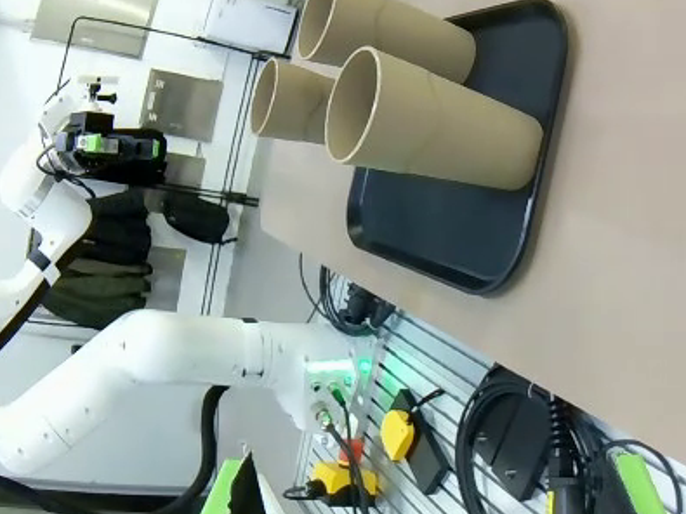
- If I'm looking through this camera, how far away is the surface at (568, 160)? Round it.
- Roughly 46 cm
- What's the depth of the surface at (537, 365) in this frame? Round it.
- Roughly 46 cm
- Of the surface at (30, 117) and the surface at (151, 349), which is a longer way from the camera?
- The surface at (30, 117)
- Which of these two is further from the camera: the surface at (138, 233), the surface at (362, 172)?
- The surface at (138, 233)
